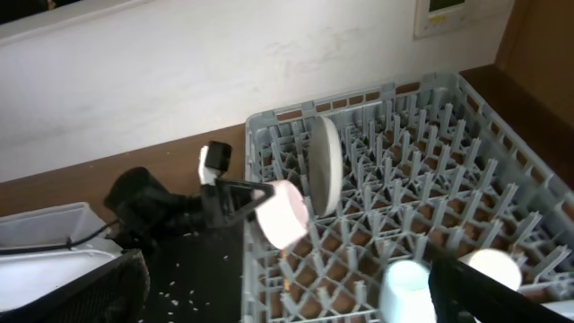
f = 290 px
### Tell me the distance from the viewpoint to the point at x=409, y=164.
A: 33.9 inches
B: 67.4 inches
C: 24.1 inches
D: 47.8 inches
C

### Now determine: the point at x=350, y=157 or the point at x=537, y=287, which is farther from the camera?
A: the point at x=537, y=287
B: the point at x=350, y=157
B

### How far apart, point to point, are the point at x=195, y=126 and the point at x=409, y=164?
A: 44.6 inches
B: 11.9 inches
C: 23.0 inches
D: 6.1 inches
C

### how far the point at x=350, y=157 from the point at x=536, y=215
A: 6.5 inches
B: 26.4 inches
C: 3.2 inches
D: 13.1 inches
D

